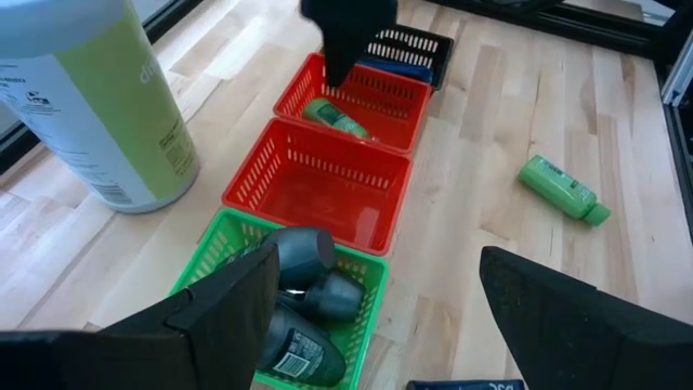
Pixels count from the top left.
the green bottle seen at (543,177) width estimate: 3.5 centimeters.
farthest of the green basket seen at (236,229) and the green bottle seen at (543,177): The green bottle.
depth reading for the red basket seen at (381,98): 43.3 centimeters.
